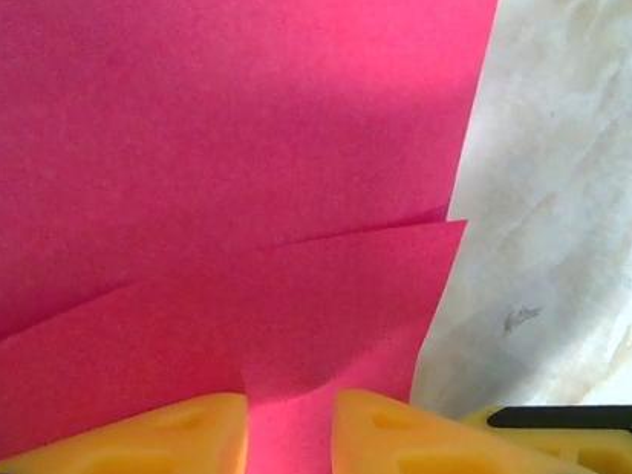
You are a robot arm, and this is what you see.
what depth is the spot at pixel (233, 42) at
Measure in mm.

68 millimeters.

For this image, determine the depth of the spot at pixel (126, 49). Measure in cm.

6.0 centimeters.

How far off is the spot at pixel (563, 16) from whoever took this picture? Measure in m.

0.107 meters.

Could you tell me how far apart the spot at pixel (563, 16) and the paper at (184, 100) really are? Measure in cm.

7.5 centimeters.

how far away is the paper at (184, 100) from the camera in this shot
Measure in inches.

2.6 inches.

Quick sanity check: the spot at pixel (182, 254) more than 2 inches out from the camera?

Yep.

